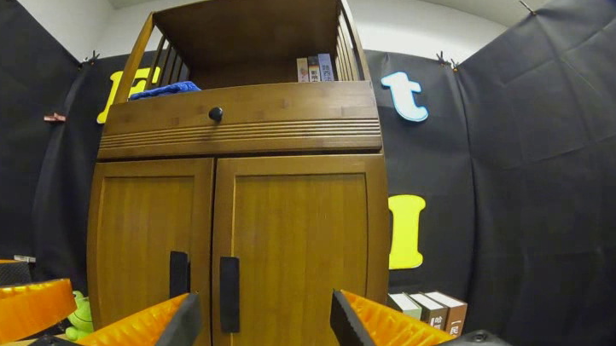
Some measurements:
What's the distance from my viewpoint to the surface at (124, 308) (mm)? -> 368 mm.
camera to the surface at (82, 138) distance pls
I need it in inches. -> 33.3 in.
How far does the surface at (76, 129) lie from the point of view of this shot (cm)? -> 84.9 cm.
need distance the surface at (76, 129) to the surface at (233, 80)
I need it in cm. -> 73.9 cm.
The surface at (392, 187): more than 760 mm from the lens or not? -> Yes.
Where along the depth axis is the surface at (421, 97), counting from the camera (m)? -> 1.125 m.
